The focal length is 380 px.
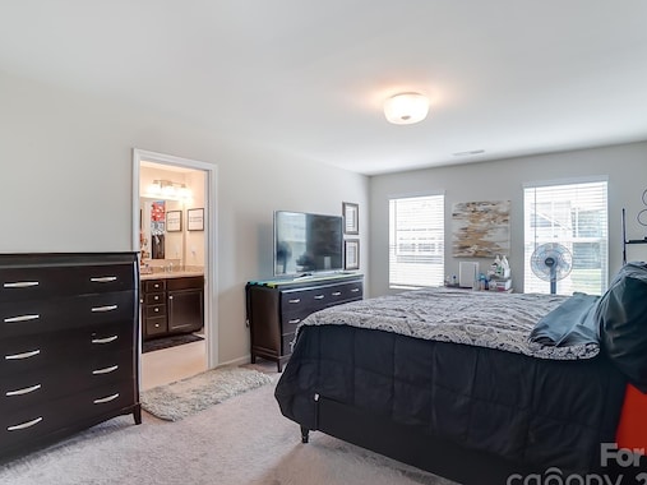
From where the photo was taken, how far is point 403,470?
212cm

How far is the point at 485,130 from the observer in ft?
12.4

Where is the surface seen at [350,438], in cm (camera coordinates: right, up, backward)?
(16, -117, -223)

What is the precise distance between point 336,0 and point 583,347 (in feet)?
6.17

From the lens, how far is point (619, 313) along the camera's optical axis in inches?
59.4

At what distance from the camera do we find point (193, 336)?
5284mm

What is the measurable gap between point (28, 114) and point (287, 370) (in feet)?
8.33

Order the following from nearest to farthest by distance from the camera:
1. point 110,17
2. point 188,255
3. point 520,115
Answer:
point 110,17 < point 520,115 < point 188,255

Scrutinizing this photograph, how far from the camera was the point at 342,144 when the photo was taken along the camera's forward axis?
14.3ft

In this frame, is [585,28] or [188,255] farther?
[188,255]

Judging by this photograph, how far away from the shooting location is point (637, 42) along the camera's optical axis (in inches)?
85.0

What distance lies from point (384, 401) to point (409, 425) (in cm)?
17

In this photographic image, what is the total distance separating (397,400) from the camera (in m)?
2.01

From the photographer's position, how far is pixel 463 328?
6.19ft

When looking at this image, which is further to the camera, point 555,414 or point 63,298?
point 63,298

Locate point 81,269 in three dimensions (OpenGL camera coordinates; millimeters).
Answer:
(-1577, -180, -2446)

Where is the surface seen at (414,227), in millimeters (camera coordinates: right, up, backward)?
(1402, 224, -5825)

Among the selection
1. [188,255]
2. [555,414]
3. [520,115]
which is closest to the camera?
[555,414]

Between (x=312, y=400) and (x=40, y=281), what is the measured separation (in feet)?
5.94

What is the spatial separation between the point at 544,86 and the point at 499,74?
18.0 inches

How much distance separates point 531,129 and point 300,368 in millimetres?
3235

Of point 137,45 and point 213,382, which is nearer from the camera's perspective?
point 137,45

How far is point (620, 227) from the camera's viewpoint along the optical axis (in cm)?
425
